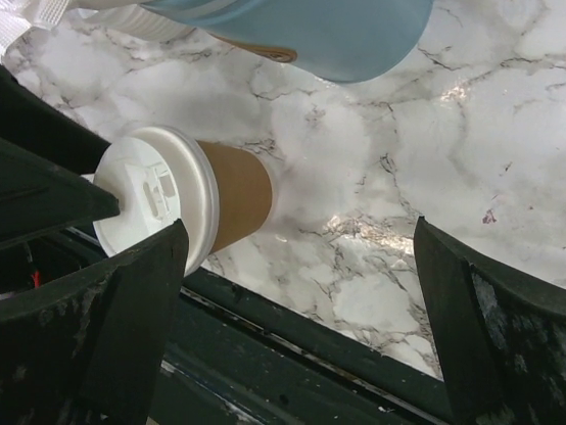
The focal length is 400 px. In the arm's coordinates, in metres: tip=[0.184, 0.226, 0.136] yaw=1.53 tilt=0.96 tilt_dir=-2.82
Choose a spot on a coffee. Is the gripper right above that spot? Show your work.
Coffee: at (236, 195)
Spot straight below the gripper: (394, 210)
Error right in the image: about -0.075 m
Error up in the image: about 0.012 m
Image right, in the arm's axes = (cos(yaw), sin(yaw)) = (cos(1.53), sin(1.53)) = (0.041, 0.999)
Image up, in the arm's axes = (-sin(yaw), cos(yaw)) = (-0.999, 0.041)
Move = error right * image right + error up * image up = -0.075 * (0.041, 0.999) + 0.012 * (-0.999, 0.041) = (-0.015, -0.074) m
Goal = tip + move = (0.184, 0.226) + (-0.015, -0.074) = (0.169, 0.152) m
Length of the move = sqrt((-0.015)^2 + (-0.074)^2) = 0.076 m
Lined up (within 0.02 m)? 0.076 >= 0.02, so no
